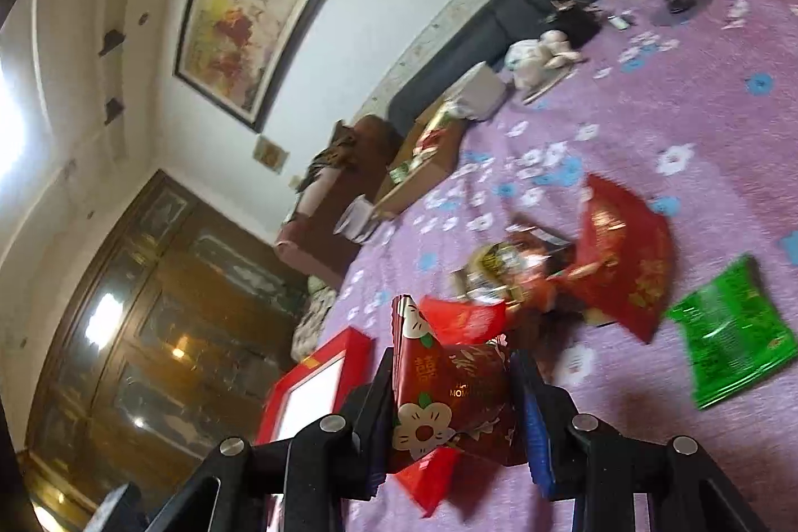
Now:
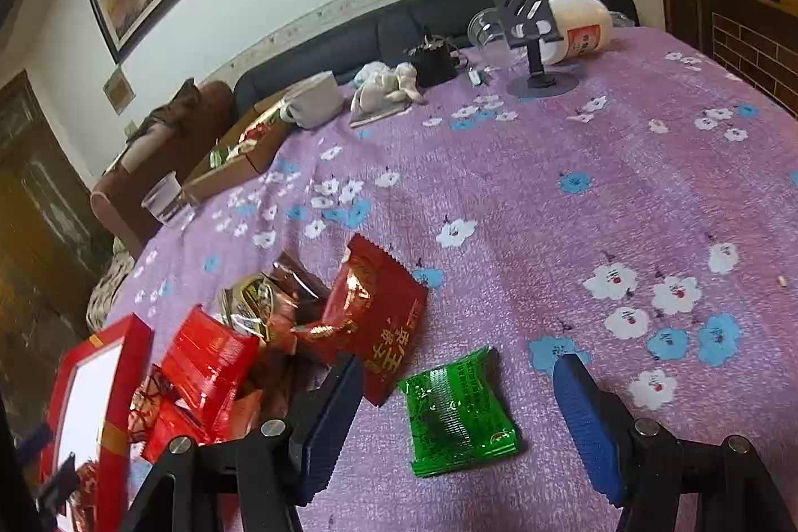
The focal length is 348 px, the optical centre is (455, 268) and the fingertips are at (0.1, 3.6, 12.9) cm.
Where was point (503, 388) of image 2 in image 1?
[769, 292]
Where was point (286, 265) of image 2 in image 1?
[522, 225]
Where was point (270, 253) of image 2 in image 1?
[491, 232]
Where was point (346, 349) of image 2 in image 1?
[610, 286]
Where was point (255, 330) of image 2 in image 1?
[501, 298]
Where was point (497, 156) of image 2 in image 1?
[679, 82]
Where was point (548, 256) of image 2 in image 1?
[767, 157]
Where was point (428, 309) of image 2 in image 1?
[673, 236]
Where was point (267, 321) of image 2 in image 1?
[513, 283]
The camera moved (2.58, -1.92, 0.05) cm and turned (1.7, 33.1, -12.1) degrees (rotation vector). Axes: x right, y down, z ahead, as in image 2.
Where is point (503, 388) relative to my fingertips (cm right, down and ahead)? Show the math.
In image 1: (769, 292)
Lens distortion: too large to triangulate
Depth by eye ≈ 14.1 cm
Right of the camera ≈ 2.0 cm
Down from the camera ≈ 5.1 cm
Offset = (right, down, depth) − fingertips = (2.0, 5.1, 14.1) − (0.1, 3.6, 12.9) = (1.9, 1.5, 1.2) cm
Would closing now pinch that exact spot? maybe
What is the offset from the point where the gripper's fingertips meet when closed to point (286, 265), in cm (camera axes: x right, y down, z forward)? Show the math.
In image 1: (522, 225)
Lens distortion: small
With the camera's turn undone = (522, 225) rotated by (-1.7, -33.1, 12.1) degrees = (322, 227)
Parallax in y = 227 − 265 = -38 px
Pixels from centre = 227 − 268 = -41 px
Depth = (focal length × move down − pixels from centre × move ahead) ÷ parallax = (348 × (-1.92) − (-41) × 0.05) ÷ (-38) = (-668.16 − (-2.05)) ÷ (-38) = -666.11 ÷ (-38) = 17.5 cm
Right of the camera ≈ -9.3 cm
Down from the camera ≈ -0.2 cm
Offset = (right, down, depth) − fingertips = (-9.3, -0.2, 17.5) − (0.1, 3.6, 12.9) = (-9.4, -3.8, 4.6) cm
Would closing now pinch that exact spot? no
